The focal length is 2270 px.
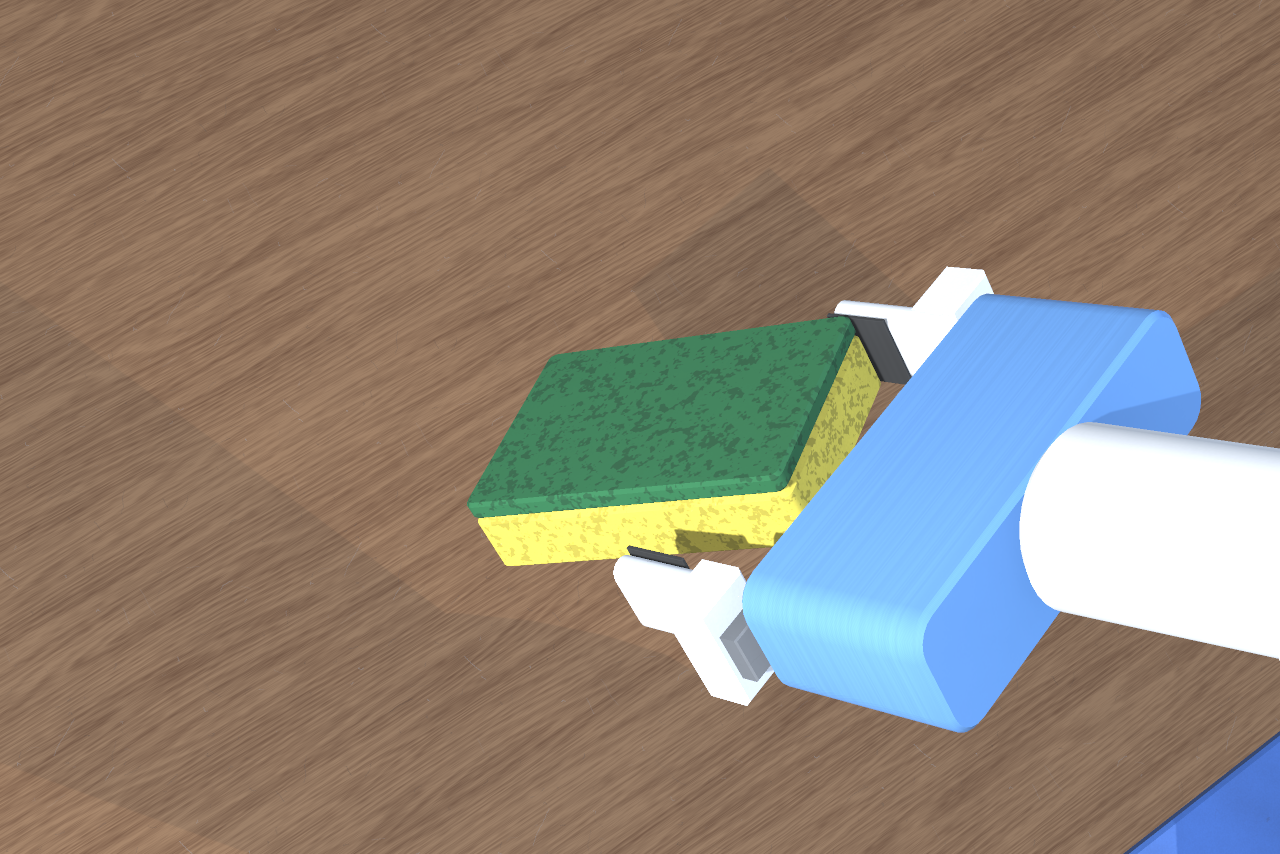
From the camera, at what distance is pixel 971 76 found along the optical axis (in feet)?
6.574

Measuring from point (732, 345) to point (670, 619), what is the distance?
11.3cm

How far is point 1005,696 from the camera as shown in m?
1.785

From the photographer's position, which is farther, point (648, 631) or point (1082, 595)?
point (648, 631)

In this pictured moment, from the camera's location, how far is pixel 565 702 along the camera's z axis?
1723mm

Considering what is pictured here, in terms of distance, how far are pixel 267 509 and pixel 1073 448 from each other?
1269mm

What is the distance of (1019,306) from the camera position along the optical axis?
0.597m

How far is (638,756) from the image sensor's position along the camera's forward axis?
1.716 metres

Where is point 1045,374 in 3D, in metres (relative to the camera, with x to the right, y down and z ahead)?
(0.102, -0.013, 0.569)

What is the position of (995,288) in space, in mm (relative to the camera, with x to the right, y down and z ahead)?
(302, -118, 1925)

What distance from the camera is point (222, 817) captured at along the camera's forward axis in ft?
5.402

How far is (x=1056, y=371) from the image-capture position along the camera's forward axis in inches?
22.37

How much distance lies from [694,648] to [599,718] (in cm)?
116.2

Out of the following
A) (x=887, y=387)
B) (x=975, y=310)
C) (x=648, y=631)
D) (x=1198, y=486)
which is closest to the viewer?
(x=1198, y=486)

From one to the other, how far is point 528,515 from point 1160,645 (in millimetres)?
1271

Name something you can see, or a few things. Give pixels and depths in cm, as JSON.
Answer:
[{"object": "sponge", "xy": [676, 443], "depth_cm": 62.8}]

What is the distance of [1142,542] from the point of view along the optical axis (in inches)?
20.15

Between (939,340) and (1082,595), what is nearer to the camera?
(1082,595)
